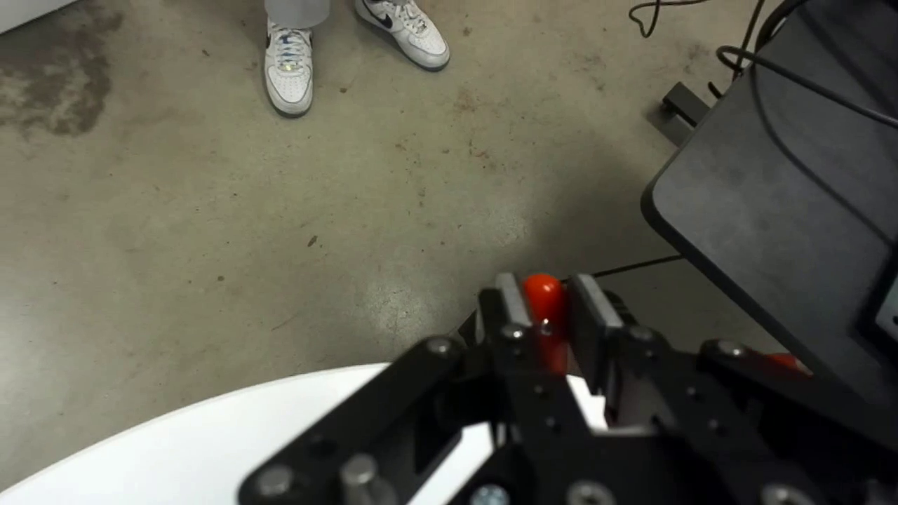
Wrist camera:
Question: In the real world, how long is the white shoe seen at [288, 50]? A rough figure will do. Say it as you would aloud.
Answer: Twenty-one centimetres

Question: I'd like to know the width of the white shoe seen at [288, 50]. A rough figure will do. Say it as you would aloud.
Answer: Eleven centimetres

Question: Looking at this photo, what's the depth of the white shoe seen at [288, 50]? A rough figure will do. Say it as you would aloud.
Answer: One hundred nineteen centimetres

